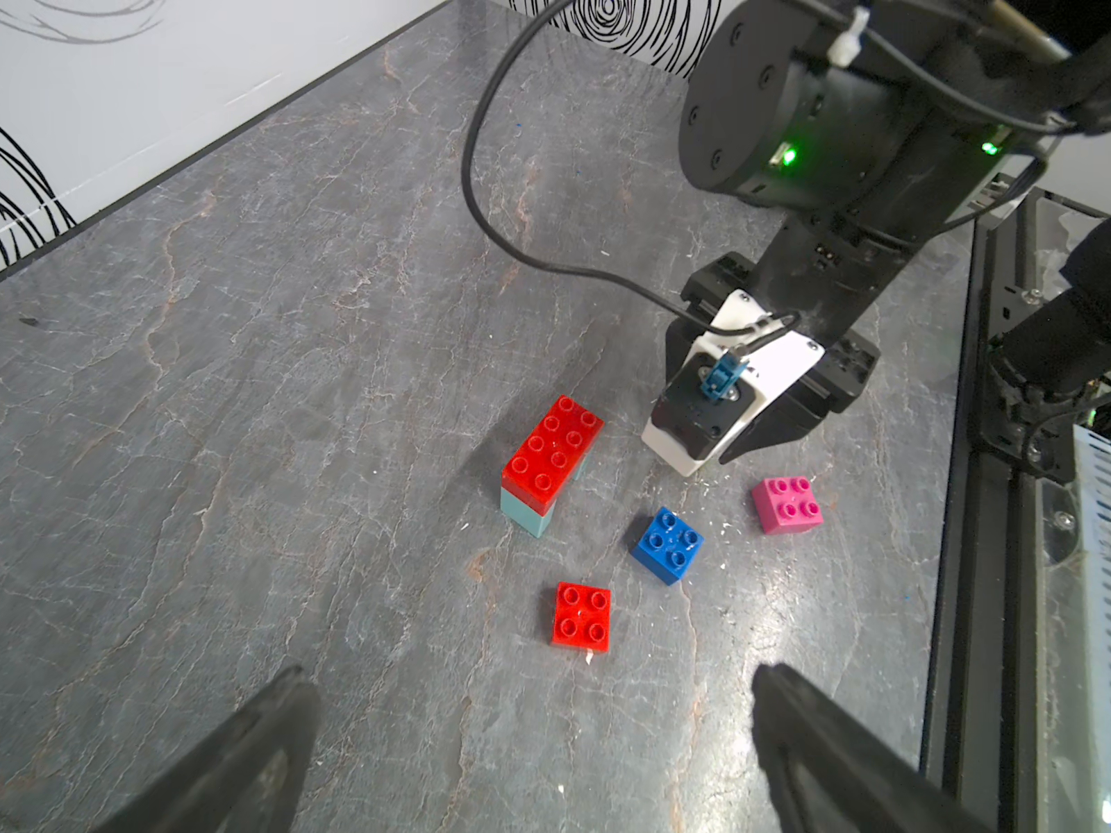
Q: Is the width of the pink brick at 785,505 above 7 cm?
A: No
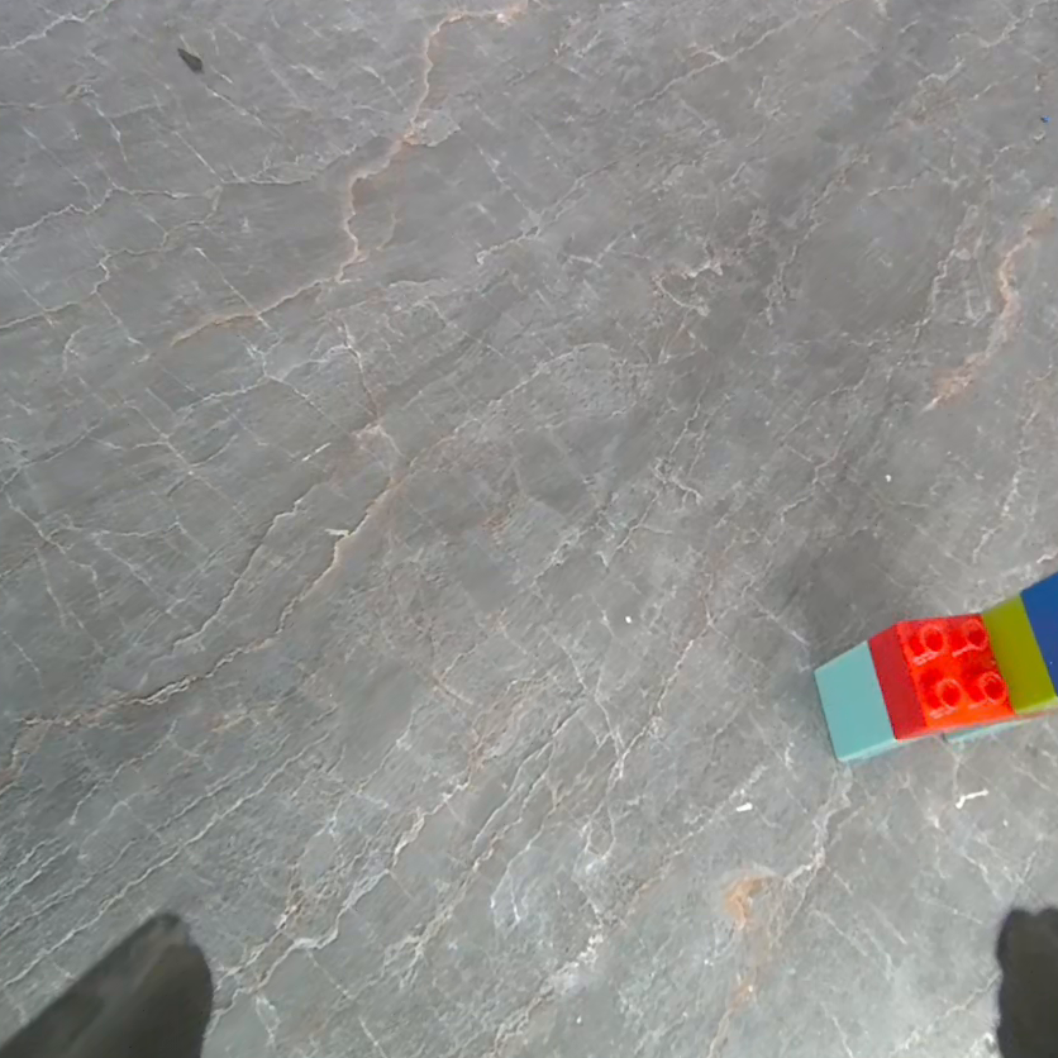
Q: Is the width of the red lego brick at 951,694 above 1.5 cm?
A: Yes
